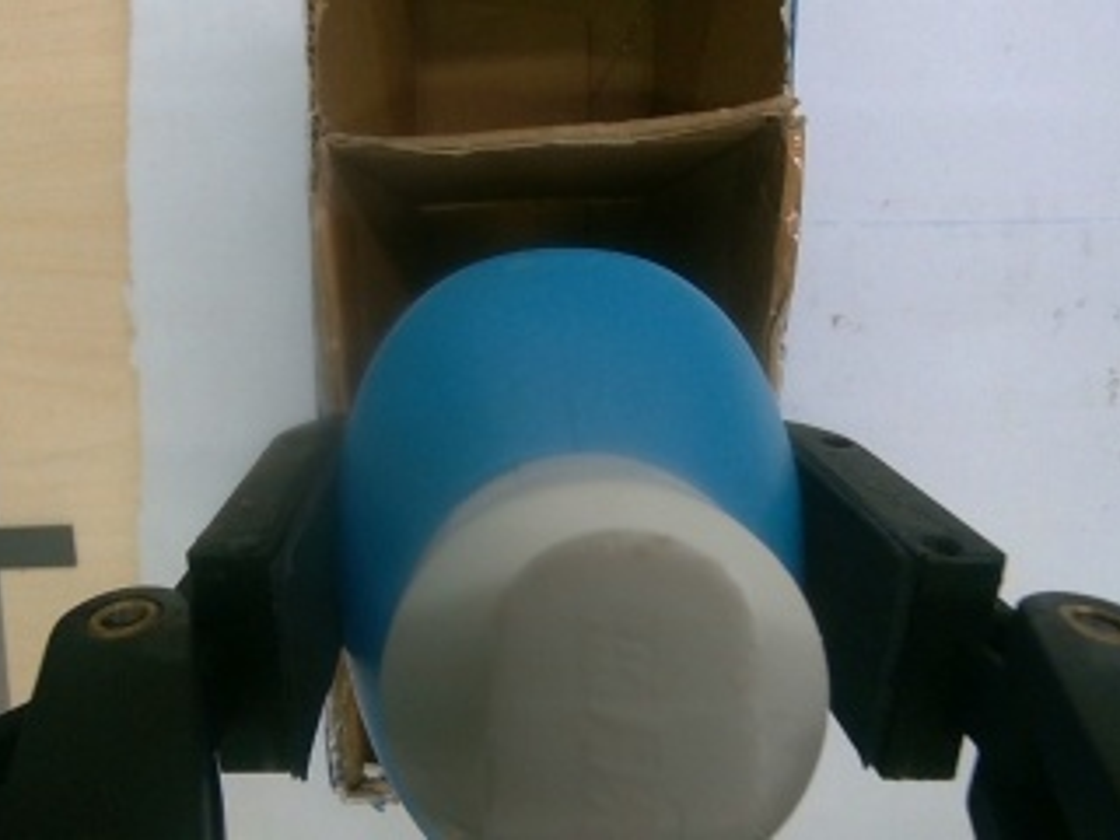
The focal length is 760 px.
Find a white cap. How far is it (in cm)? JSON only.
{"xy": [603, 673], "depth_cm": 5.8}
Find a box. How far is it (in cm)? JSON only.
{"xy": [659, 99], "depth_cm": 28.1}
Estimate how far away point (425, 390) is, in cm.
8.4
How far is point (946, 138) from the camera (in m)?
0.298
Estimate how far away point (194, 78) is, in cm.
33.0
